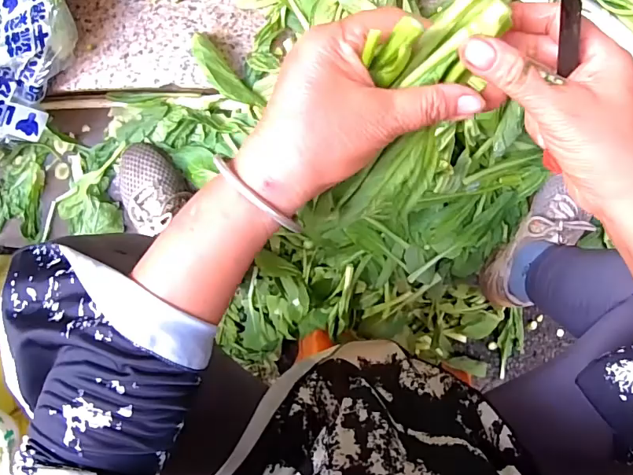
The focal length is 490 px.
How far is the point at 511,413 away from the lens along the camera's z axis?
39.3 centimetres

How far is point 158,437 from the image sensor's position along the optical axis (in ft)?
0.783

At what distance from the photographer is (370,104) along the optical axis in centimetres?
22.3

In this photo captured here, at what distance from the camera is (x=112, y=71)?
0.557m

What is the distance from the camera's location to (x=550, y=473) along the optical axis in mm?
337

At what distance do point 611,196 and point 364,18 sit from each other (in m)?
0.146

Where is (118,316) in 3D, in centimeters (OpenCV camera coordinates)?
(-10.1, 3.7, 22.7)

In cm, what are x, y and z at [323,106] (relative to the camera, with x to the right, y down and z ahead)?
(0.2, -6.0, 21.8)

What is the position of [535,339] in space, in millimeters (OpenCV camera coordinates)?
(393, 185, 801)

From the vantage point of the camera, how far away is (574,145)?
197mm

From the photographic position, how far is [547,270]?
20.59 inches

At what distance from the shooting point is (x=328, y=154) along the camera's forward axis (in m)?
0.223

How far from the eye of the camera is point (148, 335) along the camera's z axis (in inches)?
8.86
